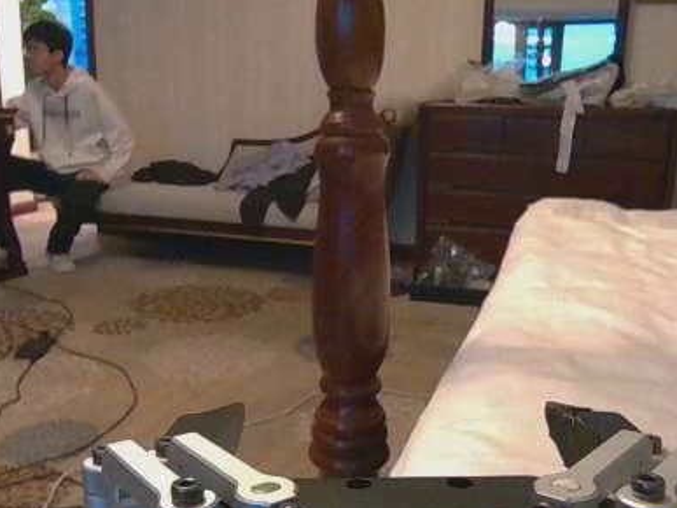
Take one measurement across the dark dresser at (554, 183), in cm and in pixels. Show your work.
True span ≈ 115.4 cm
Opposite edges: (419, 181), (673, 185)
Span in the image = √((673 - 419)² + (185 - 181)²) = 254 px
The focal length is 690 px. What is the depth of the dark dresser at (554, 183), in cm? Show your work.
Depth = focal length · true span / span in the image = 690 · 115.4 / 254 = 313.5 cm
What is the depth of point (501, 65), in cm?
347.0
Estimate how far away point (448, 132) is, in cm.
329.7
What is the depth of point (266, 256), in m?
3.90
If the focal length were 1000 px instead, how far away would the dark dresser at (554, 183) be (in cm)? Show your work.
Depth = focal length · true span / span in the image = 1000 · 115.4 / 254 = 454.3 cm
